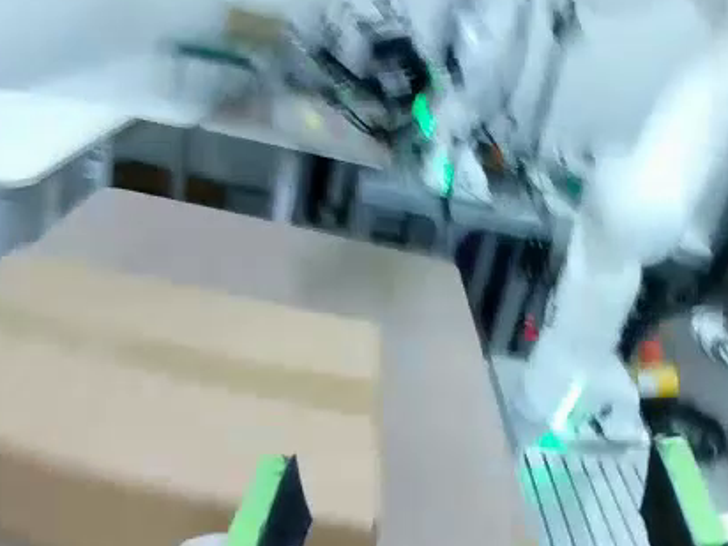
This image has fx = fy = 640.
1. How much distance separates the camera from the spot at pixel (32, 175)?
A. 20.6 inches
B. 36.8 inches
B
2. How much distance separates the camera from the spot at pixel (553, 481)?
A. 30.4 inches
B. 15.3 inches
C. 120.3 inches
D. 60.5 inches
A
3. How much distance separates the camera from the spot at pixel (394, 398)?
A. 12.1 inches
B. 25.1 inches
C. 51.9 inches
B
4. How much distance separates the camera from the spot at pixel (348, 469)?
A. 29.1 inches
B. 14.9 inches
B
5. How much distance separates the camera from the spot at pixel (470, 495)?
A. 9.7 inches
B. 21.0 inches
B
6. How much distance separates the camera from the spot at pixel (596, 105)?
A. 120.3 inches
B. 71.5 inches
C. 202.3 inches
A
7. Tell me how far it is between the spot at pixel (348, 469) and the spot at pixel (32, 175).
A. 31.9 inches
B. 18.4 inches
A
